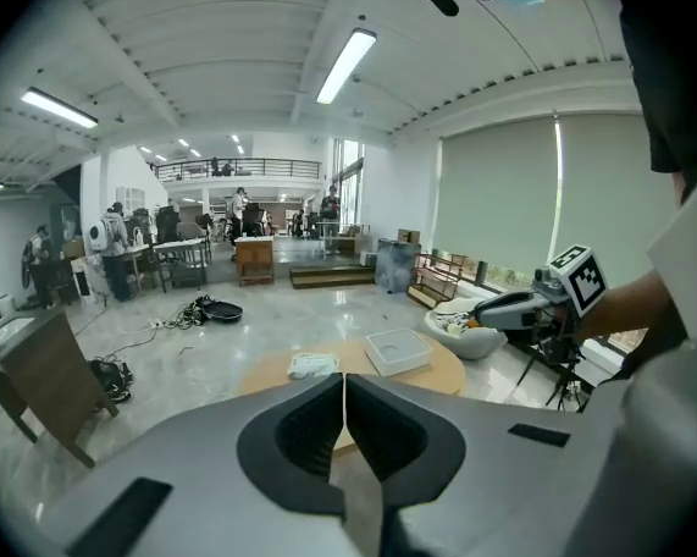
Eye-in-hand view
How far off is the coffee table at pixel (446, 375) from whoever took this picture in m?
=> 0.73 m.
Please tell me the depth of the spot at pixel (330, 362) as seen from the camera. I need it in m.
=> 0.72 m.
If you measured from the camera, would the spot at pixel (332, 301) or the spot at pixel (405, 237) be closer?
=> The spot at pixel (332, 301).
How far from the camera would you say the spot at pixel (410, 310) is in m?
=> 2.40 m.
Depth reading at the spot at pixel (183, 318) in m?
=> 1.69 m.
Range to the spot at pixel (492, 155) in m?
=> 1.76 m.
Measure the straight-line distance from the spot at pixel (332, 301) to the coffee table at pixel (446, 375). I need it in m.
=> 1.97 m.
